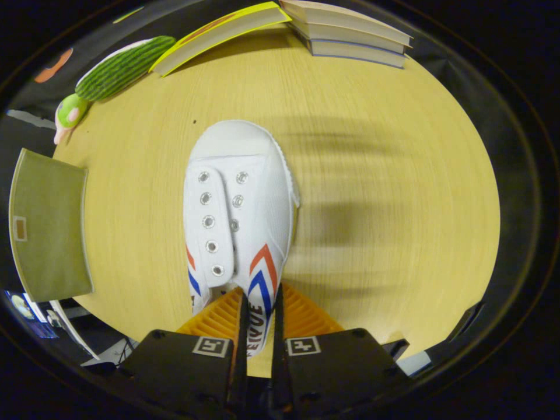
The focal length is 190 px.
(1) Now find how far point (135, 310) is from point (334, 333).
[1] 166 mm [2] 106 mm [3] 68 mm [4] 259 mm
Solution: [4]
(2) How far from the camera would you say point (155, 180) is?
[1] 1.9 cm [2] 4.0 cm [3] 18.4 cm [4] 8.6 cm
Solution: [3]
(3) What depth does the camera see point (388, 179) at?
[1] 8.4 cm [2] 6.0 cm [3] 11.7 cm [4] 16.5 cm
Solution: [4]
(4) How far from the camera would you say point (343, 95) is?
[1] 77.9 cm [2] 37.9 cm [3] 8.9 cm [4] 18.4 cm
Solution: [4]
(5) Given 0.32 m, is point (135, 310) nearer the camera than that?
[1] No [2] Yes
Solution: [2]
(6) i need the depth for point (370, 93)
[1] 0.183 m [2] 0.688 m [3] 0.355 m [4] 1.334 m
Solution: [1]
